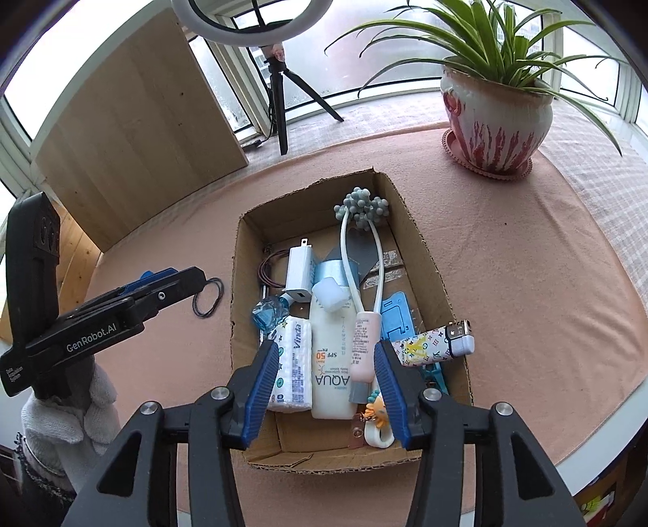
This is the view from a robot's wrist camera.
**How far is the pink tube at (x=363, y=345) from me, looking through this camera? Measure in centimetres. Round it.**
It's roughly 18 centimetres from the lens.

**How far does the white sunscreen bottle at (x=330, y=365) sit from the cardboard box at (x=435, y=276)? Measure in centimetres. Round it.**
Roughly 11 centimetres.

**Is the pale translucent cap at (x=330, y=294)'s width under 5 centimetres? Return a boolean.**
true

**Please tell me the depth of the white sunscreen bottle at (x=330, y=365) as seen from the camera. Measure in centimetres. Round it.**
Maybe 19 centimetres.

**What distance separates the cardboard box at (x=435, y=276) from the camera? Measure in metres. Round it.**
0.17 metres from the camera.

